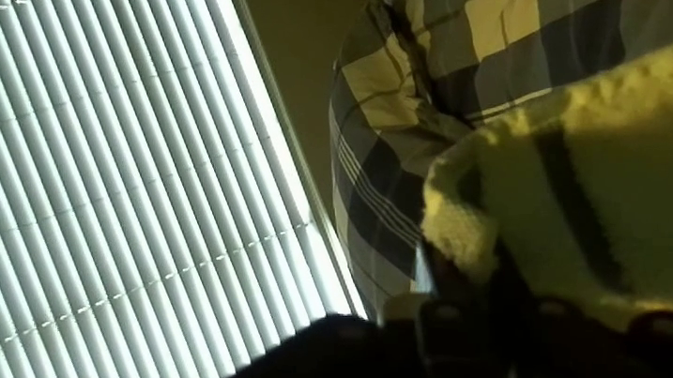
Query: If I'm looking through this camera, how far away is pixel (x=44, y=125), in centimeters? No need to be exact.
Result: 165 cm
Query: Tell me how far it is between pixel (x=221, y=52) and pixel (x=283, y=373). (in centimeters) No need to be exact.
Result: 170 cm
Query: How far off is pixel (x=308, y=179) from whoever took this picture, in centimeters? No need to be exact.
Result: 178 cm
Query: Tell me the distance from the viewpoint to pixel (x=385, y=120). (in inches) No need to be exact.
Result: 38 in
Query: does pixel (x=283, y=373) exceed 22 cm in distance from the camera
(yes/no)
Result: no
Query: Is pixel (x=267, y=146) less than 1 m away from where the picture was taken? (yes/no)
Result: no
